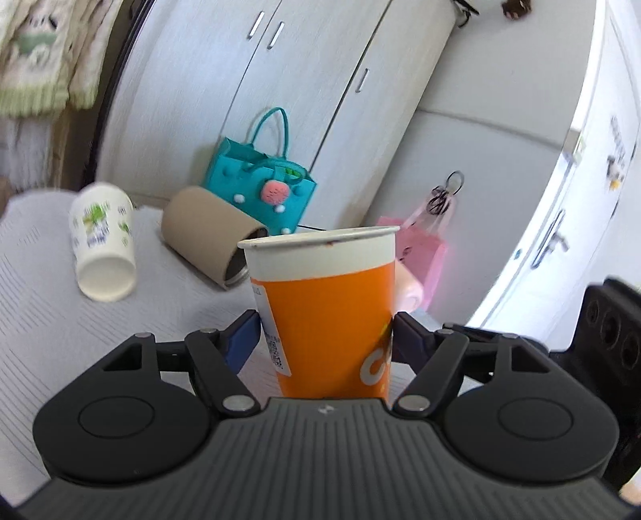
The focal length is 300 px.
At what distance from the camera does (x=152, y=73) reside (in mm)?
612

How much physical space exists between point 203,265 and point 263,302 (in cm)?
16.6

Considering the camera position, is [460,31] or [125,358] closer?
[125,358]

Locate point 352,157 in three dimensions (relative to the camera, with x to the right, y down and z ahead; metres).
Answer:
(0.106, -0.339, 1.092)

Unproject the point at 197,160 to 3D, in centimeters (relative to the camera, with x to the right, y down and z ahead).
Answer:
(-38.2, -26.3, 81.5)

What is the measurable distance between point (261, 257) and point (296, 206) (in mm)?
726

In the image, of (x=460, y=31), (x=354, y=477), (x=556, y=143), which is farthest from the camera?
(x=460, y=31)

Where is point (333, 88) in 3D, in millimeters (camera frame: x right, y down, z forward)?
(28, -534, 902)

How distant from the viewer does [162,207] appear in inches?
32.43

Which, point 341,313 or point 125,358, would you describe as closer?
point 125,358

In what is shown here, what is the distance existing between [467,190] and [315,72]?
628mm

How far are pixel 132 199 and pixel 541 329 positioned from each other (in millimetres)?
1620

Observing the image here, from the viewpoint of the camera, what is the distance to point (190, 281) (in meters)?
0.27

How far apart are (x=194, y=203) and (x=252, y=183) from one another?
1.566 feet

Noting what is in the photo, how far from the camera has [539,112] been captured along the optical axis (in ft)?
2.23

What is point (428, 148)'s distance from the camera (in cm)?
107.5

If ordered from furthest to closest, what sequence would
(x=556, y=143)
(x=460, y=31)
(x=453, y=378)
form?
1. (x=460, y=31)
2. (x=556, y=143)
3. (x=453, y=378)

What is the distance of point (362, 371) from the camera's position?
0.425 feet

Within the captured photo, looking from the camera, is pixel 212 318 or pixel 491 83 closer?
pixel 212 318

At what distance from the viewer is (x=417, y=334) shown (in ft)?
0.39

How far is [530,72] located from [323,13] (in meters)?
0.71

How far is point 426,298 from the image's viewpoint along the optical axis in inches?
35.80

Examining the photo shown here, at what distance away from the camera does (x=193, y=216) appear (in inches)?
10.59
